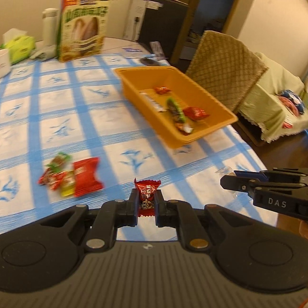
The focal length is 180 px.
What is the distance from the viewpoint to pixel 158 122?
358 millimetres

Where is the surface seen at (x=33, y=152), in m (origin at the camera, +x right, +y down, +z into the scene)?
(-0.225, -0.001, 0.275)

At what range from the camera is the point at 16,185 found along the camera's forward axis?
227 millimetres

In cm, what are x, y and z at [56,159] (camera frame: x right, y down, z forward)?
(-16.4, 1.1, 26.7)

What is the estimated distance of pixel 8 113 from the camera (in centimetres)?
31.2

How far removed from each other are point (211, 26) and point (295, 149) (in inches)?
135.63

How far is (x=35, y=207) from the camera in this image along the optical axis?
0.719ft

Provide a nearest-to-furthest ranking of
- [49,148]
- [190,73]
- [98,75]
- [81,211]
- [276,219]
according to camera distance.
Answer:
[81,211] → [49,148] → [276,219] → [98,75] → [190,73]

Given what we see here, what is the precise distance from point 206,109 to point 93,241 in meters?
0.463

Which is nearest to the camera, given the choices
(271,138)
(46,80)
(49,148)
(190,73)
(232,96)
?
(49,148)

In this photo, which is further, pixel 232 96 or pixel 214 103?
pixel 232 96

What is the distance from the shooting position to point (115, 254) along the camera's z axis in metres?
0.054

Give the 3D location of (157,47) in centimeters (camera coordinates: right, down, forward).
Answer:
(1.6, -41.7, 60.4)

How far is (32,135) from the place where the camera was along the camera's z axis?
29.8 centimetres

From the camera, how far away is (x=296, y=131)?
7.436 feet

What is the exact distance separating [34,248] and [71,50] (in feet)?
2.148

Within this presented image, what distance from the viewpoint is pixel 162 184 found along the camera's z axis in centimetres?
31.3

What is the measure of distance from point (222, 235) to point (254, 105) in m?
2.077

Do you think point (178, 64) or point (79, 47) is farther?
point (178, 64)

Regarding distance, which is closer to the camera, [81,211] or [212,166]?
[81,211]

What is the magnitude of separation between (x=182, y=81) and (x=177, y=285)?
1.752 feet

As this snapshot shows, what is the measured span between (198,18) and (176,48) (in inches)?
64.34

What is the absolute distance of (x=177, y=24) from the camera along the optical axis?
37.13 inches
